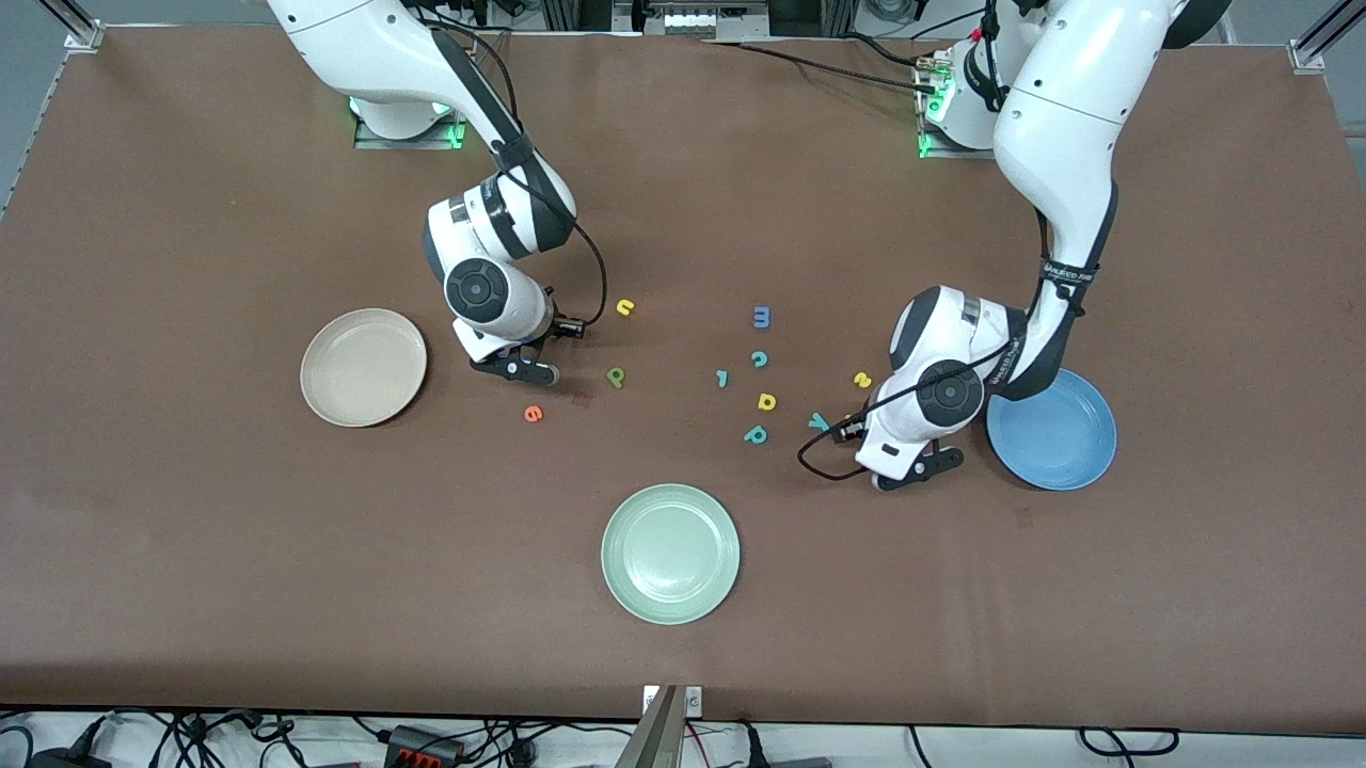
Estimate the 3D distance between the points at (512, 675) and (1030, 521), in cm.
78.9
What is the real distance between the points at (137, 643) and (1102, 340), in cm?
153.3
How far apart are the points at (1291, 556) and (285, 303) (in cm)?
161.6
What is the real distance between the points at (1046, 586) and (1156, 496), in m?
0.229
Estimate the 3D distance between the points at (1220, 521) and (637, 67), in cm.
122.7
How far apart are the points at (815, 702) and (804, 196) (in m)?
0.818
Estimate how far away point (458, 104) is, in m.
0.728
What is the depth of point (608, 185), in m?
1.238
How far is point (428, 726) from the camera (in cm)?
96.7
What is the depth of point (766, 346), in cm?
114.2
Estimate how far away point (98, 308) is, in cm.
116.7
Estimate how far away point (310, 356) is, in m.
1.118
